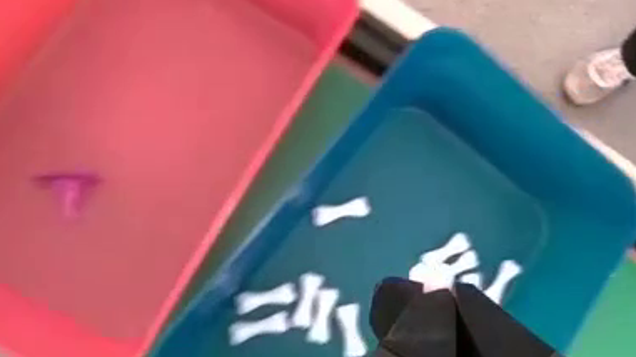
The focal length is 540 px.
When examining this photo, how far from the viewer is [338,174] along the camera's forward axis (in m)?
0.254

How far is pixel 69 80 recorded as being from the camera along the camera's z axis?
0.872 feet

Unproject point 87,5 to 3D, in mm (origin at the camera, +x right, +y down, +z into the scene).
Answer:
(-106, -80, 275)

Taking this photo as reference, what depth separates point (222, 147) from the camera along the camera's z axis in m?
0.267

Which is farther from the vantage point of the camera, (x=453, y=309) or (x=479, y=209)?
(x=479, y=209)

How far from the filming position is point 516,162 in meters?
0.252

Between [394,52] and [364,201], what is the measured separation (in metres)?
0.074

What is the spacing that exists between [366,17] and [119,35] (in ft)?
0.381

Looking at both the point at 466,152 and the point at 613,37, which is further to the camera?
the point at 613,37

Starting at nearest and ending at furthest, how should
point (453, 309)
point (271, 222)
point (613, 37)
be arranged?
point (453, 309), point (271, 222), point (613, 37)

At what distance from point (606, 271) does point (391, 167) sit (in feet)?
0.352

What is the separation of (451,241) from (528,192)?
1.92 inches

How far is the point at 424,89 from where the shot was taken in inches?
9.91

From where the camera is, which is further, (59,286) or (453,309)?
(59,286)

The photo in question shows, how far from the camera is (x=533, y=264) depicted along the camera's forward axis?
25.5cm

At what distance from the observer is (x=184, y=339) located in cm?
21.2

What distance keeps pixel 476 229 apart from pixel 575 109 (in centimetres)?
94.8

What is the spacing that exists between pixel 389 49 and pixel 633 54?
2.931 feet

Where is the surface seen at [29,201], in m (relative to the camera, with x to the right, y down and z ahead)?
(-0.122, 0.010, 0.250)

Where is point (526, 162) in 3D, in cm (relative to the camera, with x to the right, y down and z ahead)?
(9.9, -0.8, 24.7)

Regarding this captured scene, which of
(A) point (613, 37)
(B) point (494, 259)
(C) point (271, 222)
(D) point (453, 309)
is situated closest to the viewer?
(D) point (453, 309)

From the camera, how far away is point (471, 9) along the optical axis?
1062 mm

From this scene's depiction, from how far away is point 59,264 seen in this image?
0.245m
